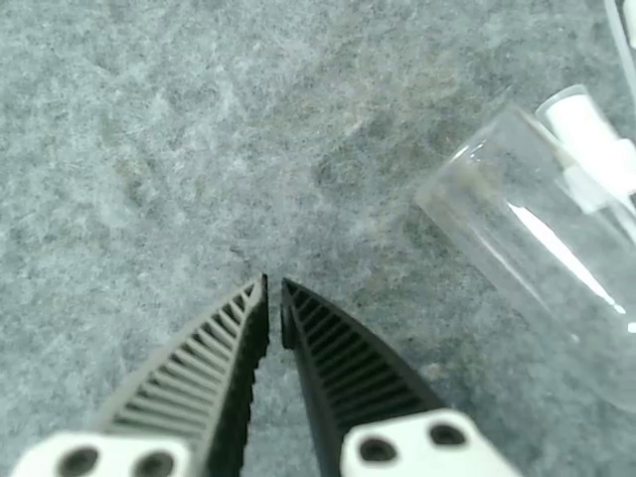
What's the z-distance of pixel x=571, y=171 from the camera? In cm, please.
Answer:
About 14.4 cm
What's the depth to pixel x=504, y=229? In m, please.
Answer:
About 0.144 m
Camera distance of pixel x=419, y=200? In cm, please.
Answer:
About 14.8 cm
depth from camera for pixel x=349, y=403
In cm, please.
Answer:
About 8.5 cm
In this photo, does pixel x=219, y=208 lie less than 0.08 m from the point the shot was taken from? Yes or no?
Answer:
No
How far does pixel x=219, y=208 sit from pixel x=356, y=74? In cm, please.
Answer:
About 6.8 cm
